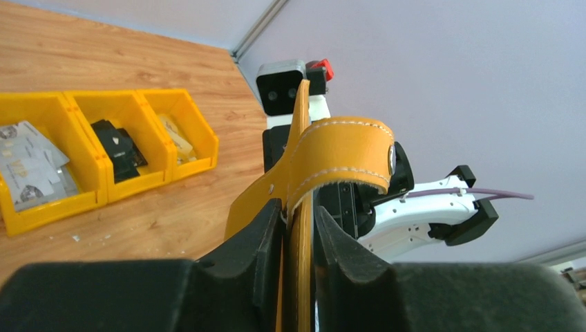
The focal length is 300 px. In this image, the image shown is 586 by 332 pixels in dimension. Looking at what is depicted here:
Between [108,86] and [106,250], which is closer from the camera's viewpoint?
[106,250]

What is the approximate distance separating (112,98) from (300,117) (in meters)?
0.507

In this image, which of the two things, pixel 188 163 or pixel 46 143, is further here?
pixel 188 163

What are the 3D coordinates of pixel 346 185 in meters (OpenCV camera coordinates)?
(0.039, 0.013, 0.241)

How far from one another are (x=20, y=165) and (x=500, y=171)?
96.2 cm

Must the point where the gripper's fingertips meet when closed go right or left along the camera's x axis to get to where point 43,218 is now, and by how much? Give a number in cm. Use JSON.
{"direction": "left", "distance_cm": 34.2}

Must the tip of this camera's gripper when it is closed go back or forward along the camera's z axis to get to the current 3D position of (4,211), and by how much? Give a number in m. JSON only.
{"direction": "forward", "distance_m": 0.203}

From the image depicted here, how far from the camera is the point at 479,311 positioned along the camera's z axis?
31 mm

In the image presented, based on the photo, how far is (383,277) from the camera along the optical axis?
36 mm

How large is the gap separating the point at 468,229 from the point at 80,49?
2.635 ft

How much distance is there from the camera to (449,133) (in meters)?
0.794

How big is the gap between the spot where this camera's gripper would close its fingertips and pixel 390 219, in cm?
27.4

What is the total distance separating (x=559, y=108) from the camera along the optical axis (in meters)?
0.668

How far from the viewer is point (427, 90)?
2.638 ft

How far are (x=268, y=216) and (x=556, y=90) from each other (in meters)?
0.833

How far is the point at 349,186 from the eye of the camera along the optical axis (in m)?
0.241

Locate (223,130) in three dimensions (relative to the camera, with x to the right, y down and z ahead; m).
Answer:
(-0.200, -0.103, 0.797)

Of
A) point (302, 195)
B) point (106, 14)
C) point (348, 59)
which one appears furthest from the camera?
point (348, 59)

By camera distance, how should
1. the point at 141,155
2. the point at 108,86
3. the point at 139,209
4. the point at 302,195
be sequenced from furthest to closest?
the point at 108,86 > the point at 141,155 > the point at 139,209 > the point at 302,195

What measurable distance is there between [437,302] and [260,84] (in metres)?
0.244

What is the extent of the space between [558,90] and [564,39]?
0.354 ft

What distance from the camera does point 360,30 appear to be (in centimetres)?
86.7

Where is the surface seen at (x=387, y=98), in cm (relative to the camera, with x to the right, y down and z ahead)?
(25.8, -20.4, 86.3)

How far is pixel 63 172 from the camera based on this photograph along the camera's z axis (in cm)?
45.3

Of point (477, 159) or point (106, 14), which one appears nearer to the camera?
point (106, 14)

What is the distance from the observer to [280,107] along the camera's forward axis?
0.268 m

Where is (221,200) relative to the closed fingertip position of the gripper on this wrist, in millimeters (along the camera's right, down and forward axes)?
(-172, 51, 521)
